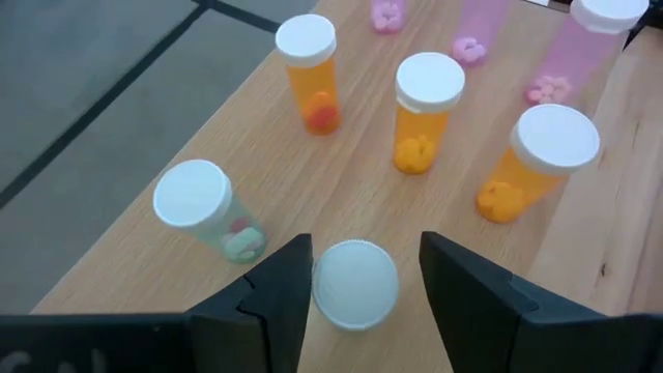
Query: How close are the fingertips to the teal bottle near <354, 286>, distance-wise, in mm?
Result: 15
